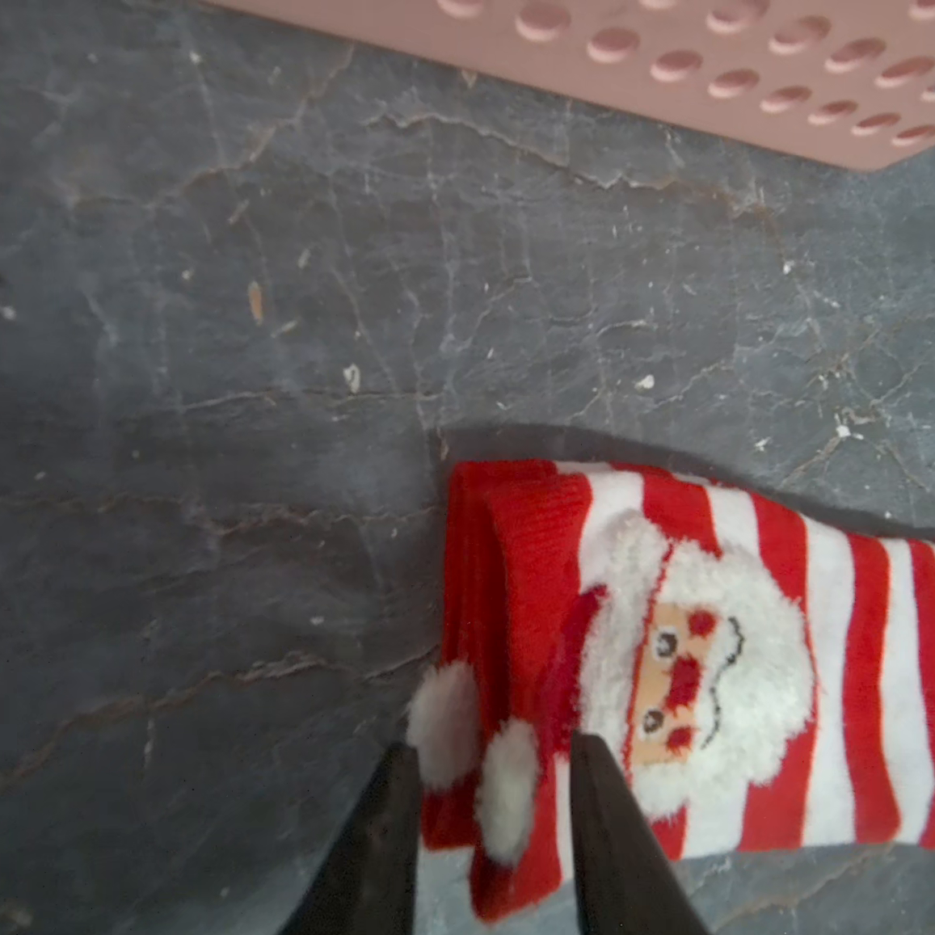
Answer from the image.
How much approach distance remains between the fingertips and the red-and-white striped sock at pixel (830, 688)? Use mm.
The red-and-white striped sock at pixel (830, 688) lies ahead of the gripper tips, along the gripper axis, by 37 millimeters.
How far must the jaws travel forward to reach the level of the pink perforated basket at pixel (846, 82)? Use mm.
The remaining forward travel before the fingers are even with the pink perforated basket at pixel (846, 82) is 74 millimeters.
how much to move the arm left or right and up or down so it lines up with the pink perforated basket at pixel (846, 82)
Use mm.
Along its own axes, the gripper should go toward the pink perforated basket at pixel (846, 82) by 75 millimeters to the right and 105 millimeters up.
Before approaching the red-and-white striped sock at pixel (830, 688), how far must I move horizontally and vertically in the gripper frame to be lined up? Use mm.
The alignment correction needed for the red-and-white striped sock at pixel (830, 688) in the gripper frame is 86 millimeters to the right and 20 millimeters down.
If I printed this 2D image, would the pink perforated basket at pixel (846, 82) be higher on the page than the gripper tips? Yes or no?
Yes.
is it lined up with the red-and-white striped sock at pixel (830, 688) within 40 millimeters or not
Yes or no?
no
